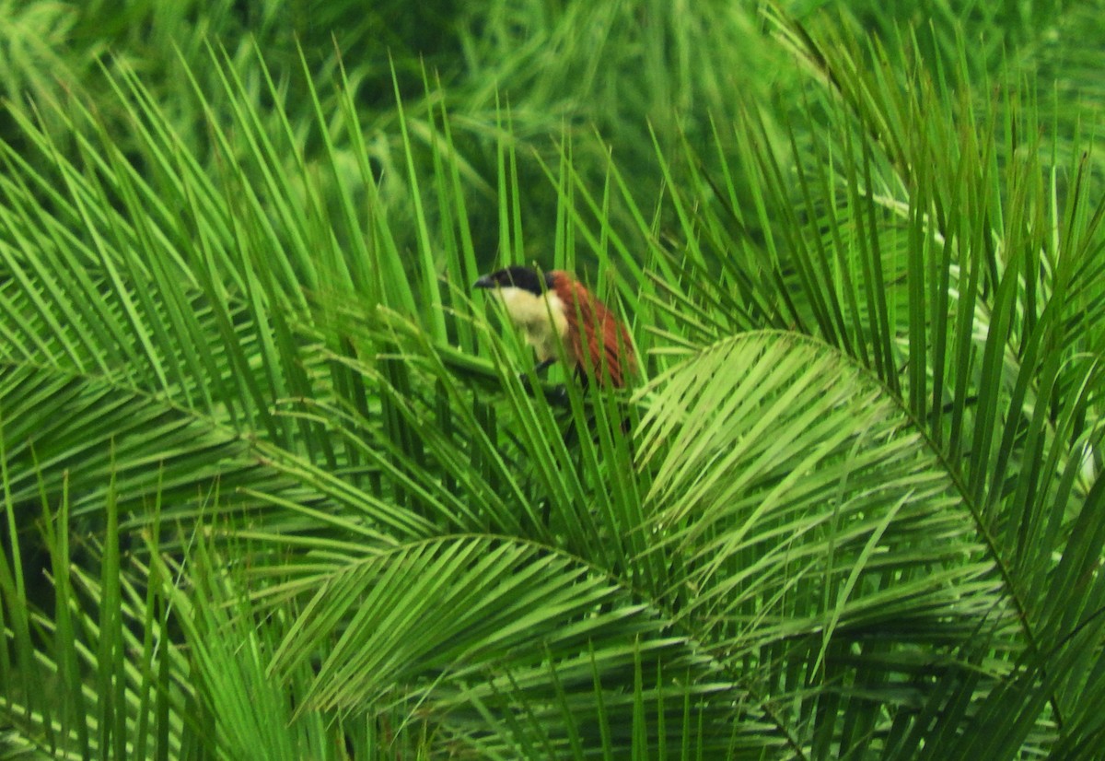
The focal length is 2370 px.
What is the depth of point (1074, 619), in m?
1.71
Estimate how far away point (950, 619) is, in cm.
179.0
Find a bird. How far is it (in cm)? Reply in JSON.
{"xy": [564, 323], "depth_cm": 231.8}
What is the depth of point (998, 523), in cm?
175.7
